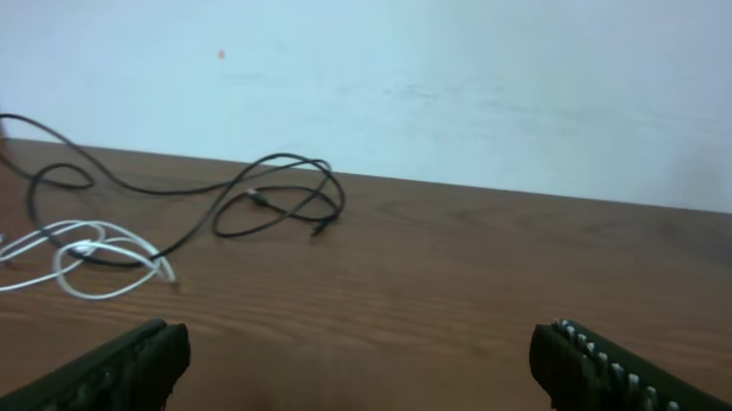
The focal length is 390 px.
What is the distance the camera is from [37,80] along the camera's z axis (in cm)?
57.6

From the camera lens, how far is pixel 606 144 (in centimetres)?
62.2

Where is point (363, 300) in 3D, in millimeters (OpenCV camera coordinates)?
(-3, 96, 389)

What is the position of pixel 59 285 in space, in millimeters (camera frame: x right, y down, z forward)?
(-287, 75, 356)

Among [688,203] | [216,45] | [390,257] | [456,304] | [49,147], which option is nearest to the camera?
[456,304]

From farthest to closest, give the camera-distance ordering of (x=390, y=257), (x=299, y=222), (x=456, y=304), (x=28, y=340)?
(x=299, y=222)
(x=390, y=257)
(x=456, y=304)
(x=28, y=340)

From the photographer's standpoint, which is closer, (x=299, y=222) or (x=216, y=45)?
(x=299, y=222)

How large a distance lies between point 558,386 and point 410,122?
54.3 centimetres

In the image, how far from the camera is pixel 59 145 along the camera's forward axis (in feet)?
1.984

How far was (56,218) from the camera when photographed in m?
0.443

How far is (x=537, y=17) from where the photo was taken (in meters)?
0.530

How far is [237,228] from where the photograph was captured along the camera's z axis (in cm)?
47.0

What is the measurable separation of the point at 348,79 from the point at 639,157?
49.3cm

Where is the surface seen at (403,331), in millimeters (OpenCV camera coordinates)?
(35, 118, 361)

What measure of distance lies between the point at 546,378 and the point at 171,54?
629 mm

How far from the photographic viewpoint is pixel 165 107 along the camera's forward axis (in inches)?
23.43

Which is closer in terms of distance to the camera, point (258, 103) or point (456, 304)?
point (456, 304)

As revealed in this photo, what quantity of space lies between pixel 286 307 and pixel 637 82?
59.4 cm

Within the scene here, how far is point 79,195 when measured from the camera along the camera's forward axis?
489 millimetres

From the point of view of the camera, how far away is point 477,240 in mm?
513

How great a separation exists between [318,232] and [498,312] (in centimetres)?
22.6

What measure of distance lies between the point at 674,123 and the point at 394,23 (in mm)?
470
